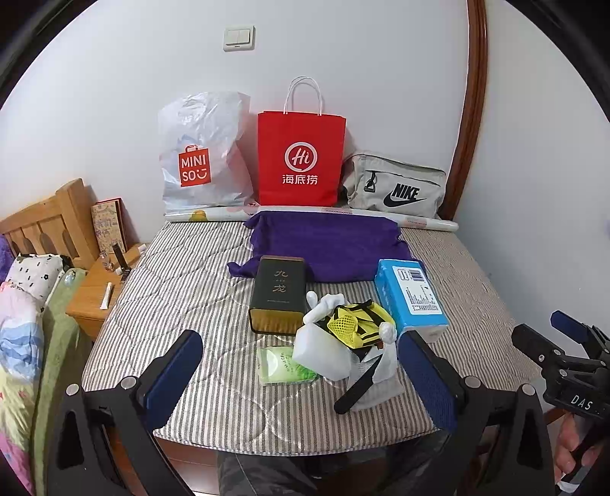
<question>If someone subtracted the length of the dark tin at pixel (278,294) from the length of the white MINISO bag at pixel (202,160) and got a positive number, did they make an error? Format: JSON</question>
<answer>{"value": "no"}</answer>
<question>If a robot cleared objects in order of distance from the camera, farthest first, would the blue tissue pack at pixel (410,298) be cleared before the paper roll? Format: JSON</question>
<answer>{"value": "no"}</answer>
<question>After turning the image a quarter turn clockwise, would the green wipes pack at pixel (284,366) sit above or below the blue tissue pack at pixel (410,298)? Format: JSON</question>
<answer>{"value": "above"}</answer>
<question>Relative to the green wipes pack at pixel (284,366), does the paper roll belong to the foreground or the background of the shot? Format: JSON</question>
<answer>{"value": "the background"}</answer>
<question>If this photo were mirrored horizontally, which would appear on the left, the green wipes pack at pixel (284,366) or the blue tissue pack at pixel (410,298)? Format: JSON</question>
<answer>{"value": "the blue tissue pack"}</answer>
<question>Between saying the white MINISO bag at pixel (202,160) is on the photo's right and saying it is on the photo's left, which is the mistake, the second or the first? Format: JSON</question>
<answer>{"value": "the first"}</answer>
